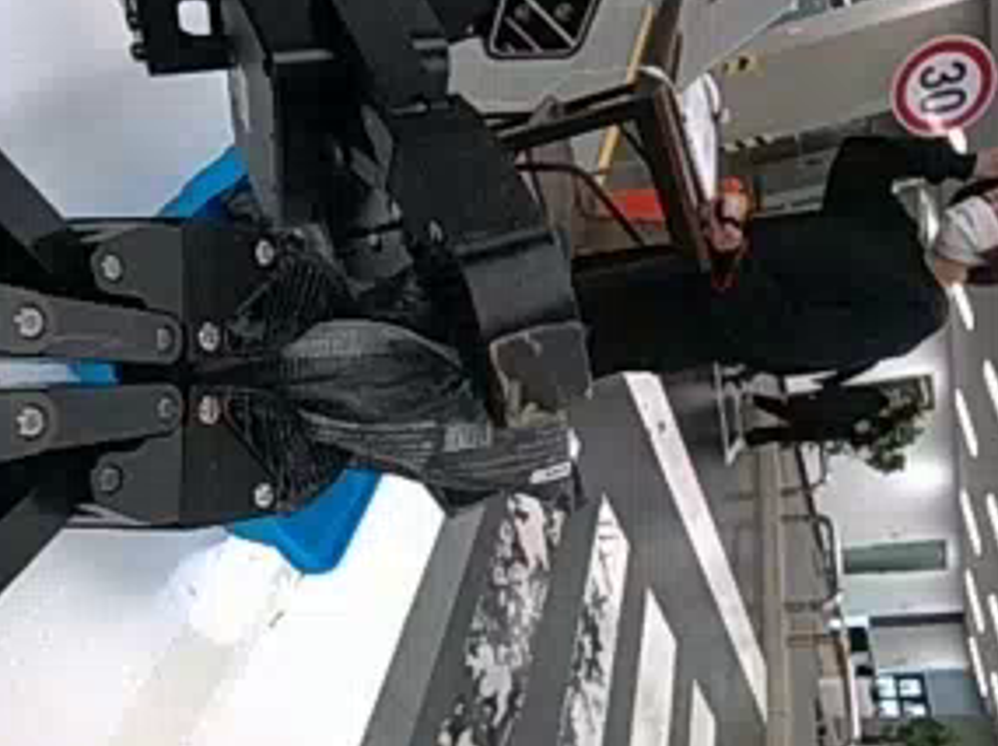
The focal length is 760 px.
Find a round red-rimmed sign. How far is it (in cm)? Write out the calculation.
Location: (943, 92)
Endpoints: (931, 44), (958, 127)
Span in pixels = sqrt((958 - 931)^2 + (127 - 44)^2) = 87 px
Real span: about 39.8 cm
Depth = focal length * real span / span in pixels = 760 * 39.8 / 87 = 347.7 cm
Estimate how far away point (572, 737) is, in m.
2.796
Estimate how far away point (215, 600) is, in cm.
50.2
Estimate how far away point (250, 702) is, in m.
0.514
